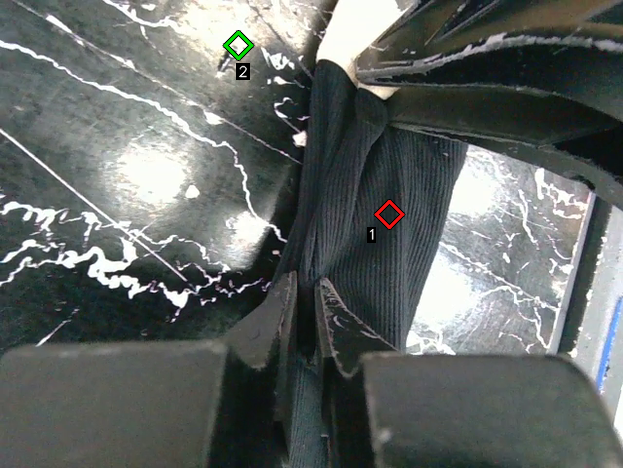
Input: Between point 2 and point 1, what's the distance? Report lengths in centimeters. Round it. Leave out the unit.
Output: 9
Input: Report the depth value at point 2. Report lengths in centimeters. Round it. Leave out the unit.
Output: 13
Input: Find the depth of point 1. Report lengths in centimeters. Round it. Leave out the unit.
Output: 16
